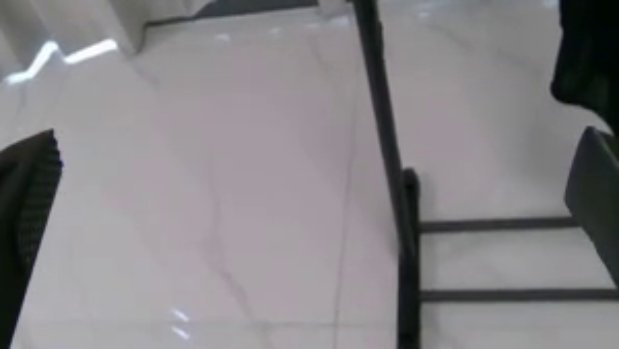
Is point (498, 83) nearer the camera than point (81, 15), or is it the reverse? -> point (498, 83)
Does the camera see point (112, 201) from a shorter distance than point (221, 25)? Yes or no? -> yes
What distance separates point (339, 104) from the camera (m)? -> 1.50 m
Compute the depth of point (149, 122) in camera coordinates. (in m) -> 1.58 m
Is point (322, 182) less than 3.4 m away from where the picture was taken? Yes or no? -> yes
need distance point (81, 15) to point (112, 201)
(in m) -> 0.61 m
